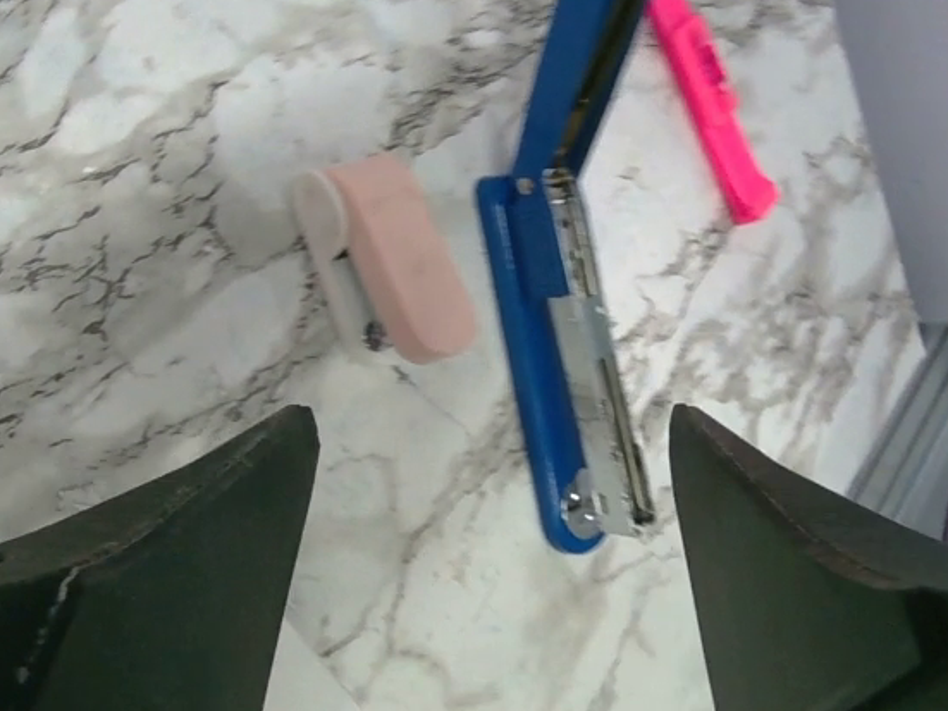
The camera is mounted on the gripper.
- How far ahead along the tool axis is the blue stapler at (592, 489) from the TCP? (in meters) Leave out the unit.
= 0.058
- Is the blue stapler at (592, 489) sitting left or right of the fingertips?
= right
